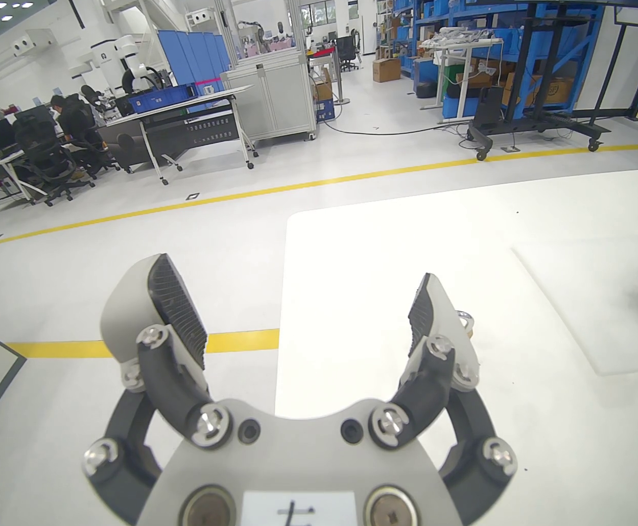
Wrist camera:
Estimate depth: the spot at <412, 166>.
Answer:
1.96 m
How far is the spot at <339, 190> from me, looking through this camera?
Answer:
1.86 m
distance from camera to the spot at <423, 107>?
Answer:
2.93 m
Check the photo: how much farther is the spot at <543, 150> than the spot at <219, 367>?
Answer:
0.85 m
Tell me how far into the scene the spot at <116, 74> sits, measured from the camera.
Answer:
2.42 m
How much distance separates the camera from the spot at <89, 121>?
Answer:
2.66 m
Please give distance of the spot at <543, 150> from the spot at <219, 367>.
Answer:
2.64 m
